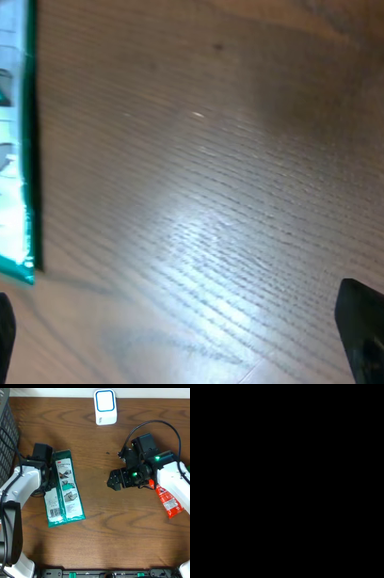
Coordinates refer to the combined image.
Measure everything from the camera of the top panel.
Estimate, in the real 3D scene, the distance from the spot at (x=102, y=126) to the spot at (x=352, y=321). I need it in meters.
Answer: Approximately 0.170 meters
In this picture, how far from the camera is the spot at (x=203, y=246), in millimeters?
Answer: Approximately 202 millimeters
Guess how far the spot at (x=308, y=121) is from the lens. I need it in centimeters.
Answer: Approximately 17.0 centimeters
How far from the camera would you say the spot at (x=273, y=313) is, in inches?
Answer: Approximately 7.7 inches
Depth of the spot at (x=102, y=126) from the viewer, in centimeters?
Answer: Approximately 21.0 centimeters
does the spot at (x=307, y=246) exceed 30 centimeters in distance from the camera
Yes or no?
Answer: No
